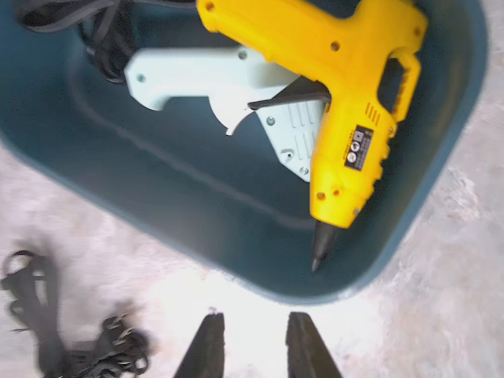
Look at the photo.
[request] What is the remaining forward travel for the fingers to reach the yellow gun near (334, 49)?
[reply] 3.8 inches.
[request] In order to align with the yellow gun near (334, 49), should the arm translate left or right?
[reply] Right.
